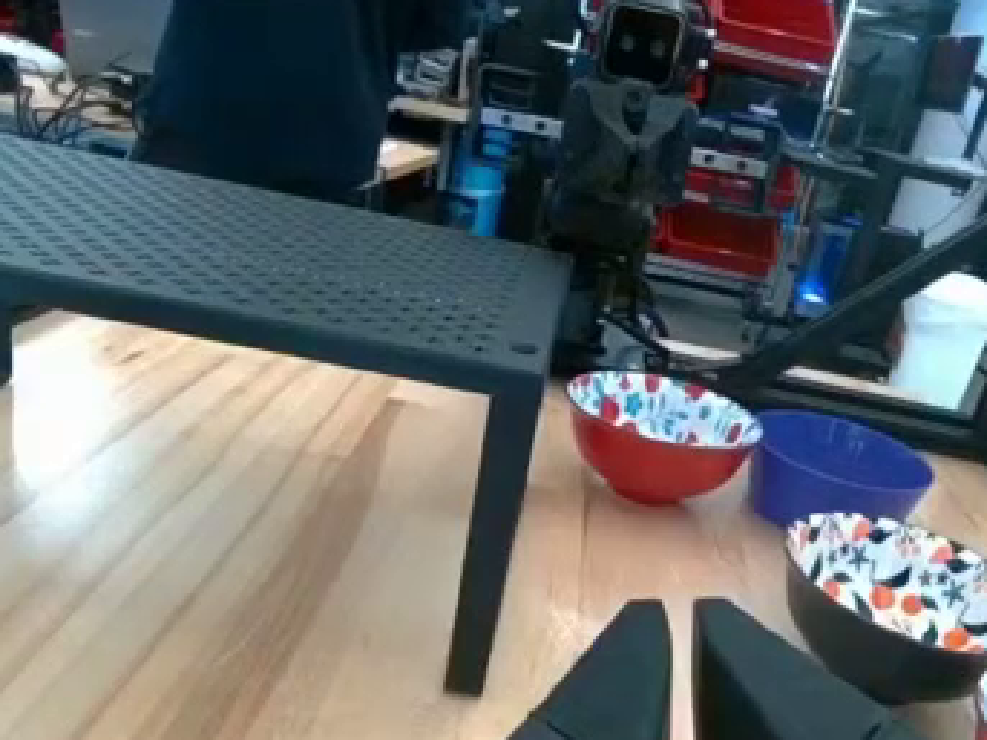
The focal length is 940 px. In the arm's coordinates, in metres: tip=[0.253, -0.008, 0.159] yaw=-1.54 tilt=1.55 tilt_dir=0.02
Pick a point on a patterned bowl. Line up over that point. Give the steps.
Patterned bowl: pixel (959, 606)
Spot straight below the gripper: below the image
Error right in the image: about 0.189 m
Error up in the image: about 0.295 m
Image right, in the arm's axes = (cos(yaw), sin(yaw)) = (cos(-1.54), sin(-1.54)) = (0.031, -1.000)
Image up, in the arm's axes = (-sin(yaw), cos(yaw)) = (1.000, 0.031)
Move = error right * image right + error up * image up = 0.189 * (0.031, -1.000) + 0.295 * (1.000, 0.031) = (0.301, -0.180) m
New position = tip + move = (0.253, -0.008) + (0.301, -0.180) = (0.554, -0.188) m
Length of the move = sqrt(0.301^2 + (-0.180)^2) = 0.351 m
Already lined up (within 0.02 m)? 0.351 >= 0.02, so no
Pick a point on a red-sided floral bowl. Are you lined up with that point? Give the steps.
Red-sided floral bowl: pixel (654, 453)
Spot straight below the gripper: below the image
Error right in the image: about 0.046 m
Error up in the image: about 0.411 m
Image right, in the arm's axes = (cos(yaw), sin(yaw)) = (cos(-1.54), sin(-1.54)) = (0.031, -1.000)
Image up, in the arm's axes = (-sin(yaw), cos(yaw)) = (1.000, 0.031)
Move = error right * image right + error up * image up = 0.046 * (0.031, -1.000) + 0.411 * (1.000, 0.031) = (0.412, -0.033) m
New position = tip + move = (0.253, -0.008) + (0.412, -0.033) = (0.665, -0.041) m
Length of the move = sqrt(0.412^2 + (-0.033)^2) = 0.413 m
Lined up (within 0.02 m)? 0.413 >= 0.02, so no
